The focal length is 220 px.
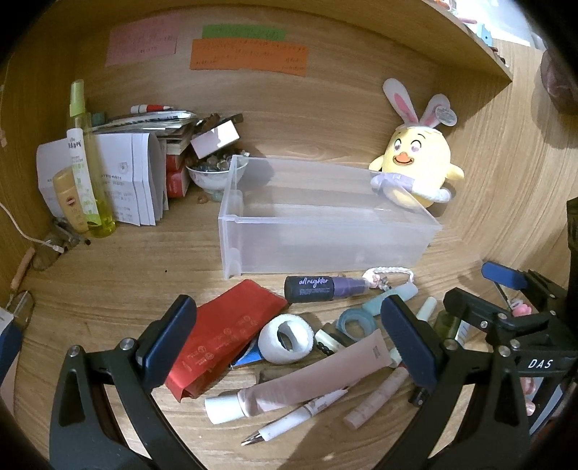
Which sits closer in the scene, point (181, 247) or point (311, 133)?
point (181, 247)

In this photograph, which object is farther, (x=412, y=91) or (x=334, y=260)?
(x=412, y=91)

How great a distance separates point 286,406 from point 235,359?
5.5 cm

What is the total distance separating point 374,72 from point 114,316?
571 millimetres

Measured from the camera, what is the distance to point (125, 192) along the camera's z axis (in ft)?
0.769

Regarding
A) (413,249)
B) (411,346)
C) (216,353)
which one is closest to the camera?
(411,346)

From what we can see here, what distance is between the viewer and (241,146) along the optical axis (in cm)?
39.5

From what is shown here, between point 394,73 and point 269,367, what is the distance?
21.39 inches

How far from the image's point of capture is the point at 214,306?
182 mm

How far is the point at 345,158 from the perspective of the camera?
459mm

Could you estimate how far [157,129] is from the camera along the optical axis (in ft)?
0.715

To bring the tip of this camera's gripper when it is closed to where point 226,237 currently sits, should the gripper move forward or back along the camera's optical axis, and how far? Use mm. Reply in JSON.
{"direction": "forward", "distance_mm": 61}

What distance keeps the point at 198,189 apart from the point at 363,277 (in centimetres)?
30.2

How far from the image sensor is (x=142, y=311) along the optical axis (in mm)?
173

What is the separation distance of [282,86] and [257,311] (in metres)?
0.369

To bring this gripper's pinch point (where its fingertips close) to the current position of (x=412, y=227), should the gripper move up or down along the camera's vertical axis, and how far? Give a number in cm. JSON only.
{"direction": "up", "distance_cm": 4.2}

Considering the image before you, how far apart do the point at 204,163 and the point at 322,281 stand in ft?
0.809

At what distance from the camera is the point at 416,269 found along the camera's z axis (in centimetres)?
27.4

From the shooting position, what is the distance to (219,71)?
0.296m

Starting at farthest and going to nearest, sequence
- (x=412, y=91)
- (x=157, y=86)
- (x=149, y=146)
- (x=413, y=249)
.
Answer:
(x=412, y=91) → (x=157, y=86) → (x=413, y=249) → (x=149, y=146)

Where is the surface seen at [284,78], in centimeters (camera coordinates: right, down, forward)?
(-0.7, -28.1, 33.0)

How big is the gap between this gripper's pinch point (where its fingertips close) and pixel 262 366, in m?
0.080

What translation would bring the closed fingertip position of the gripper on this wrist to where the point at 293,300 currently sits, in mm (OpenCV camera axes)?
(5, 27, 70)

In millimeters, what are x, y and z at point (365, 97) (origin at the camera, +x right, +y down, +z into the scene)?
(159, -282, 376)

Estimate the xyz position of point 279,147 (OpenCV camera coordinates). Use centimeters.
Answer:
(-1.9, -17.0, 41.3)

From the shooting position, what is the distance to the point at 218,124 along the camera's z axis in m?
0.302

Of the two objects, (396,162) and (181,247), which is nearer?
(181,247)
